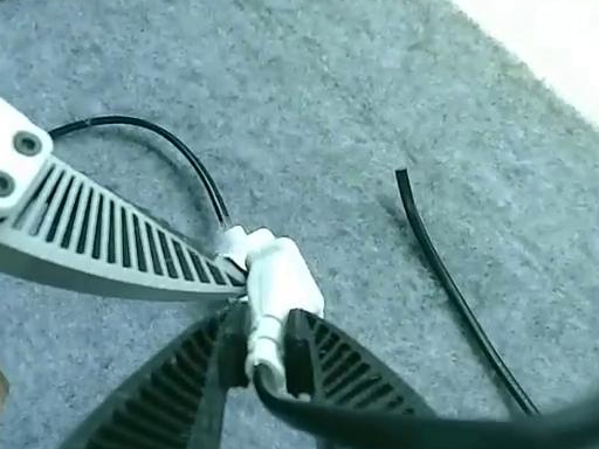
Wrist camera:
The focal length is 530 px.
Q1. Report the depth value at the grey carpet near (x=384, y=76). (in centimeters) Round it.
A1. about 28 centimeters

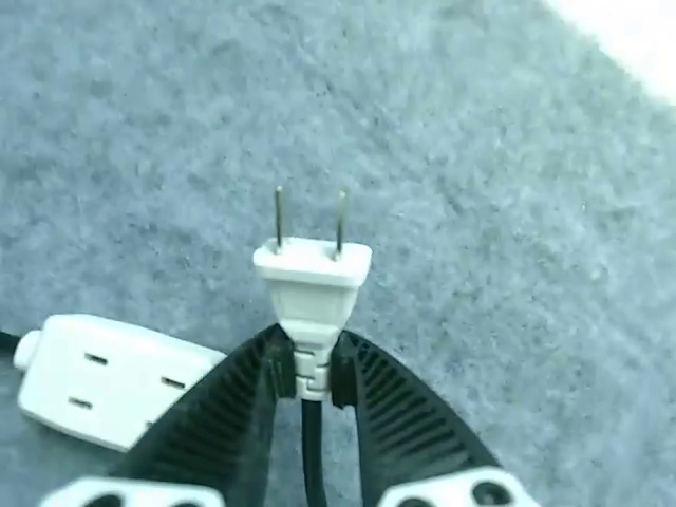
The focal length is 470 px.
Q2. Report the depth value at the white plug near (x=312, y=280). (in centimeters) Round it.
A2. about 11 centimeters

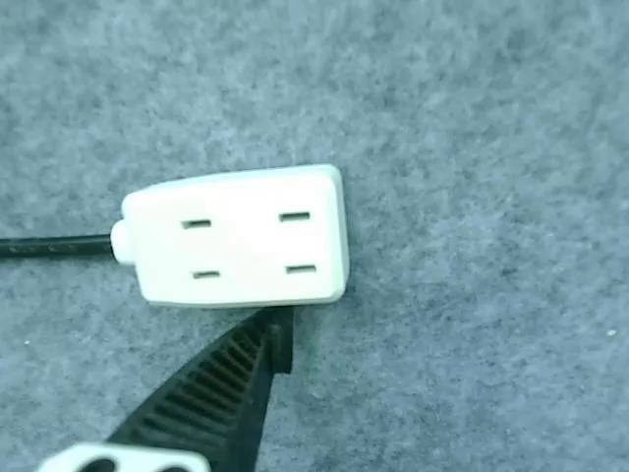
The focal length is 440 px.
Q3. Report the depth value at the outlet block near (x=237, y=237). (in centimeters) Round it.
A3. about 10 centimeters

